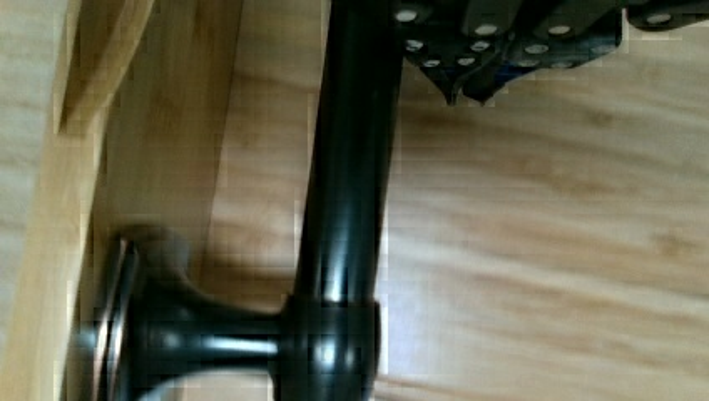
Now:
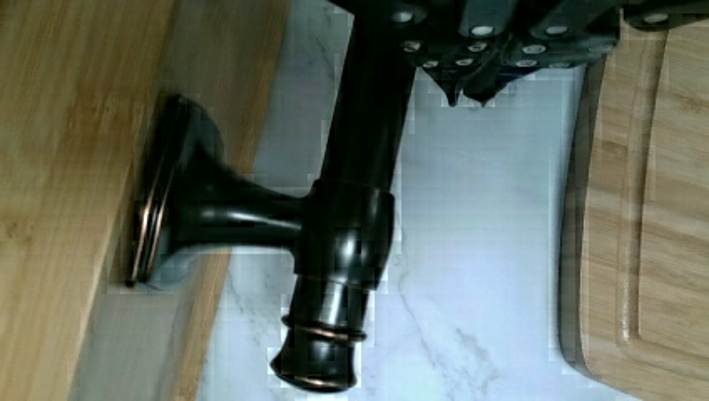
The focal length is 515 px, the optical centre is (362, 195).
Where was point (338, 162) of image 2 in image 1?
moved
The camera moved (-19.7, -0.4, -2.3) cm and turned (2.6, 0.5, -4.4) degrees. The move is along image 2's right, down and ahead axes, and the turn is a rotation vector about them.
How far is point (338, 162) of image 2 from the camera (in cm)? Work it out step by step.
In image 1: it moved, so can't triangulate
Estimated depth: about 13.2 cm
